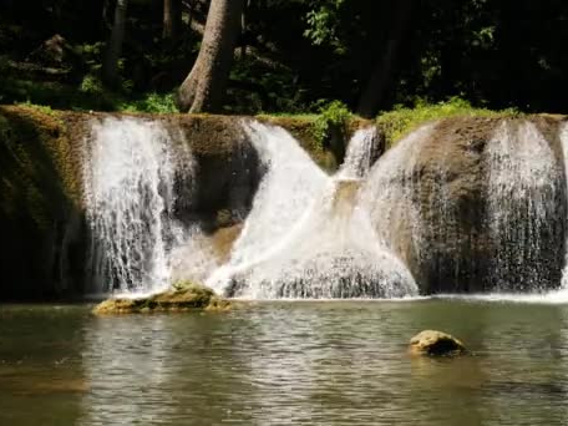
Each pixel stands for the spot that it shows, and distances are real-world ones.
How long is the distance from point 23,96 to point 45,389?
23645mm

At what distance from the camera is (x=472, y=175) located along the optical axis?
29.7 metres

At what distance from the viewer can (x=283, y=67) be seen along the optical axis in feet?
149

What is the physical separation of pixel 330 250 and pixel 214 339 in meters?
10.7

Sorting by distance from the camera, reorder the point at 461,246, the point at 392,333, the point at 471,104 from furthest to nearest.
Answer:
the point at 471,104
the point at 461,246
the point at 392,333

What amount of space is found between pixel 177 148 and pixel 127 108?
23.5 feet

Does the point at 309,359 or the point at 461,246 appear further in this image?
the point at 461,246

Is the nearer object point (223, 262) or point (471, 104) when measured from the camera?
point (223, 262)

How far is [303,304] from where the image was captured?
25.1 metres

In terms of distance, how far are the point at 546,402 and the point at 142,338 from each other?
712cm

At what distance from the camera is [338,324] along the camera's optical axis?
811 inches

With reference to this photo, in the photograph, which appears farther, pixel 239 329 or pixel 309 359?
pixel 239 329

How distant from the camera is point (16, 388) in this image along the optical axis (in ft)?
44.4

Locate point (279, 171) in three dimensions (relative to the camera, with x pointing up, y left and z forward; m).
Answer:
(0.95, 0.10, 32.63)

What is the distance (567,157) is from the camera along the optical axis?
30235 mm

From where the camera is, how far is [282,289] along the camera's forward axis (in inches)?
1086

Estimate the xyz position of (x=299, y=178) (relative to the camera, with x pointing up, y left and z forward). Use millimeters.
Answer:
(774, -352, 32561)

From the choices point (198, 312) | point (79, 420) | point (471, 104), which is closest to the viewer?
point (79, 420)

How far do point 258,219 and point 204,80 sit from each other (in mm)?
6638

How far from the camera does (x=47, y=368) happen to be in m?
15.1

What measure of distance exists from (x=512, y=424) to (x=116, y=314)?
39.6 feet

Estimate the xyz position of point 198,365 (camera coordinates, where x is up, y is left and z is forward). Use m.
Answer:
(-1.64, 0.91, 15.44)

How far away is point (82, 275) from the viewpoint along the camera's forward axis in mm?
29678
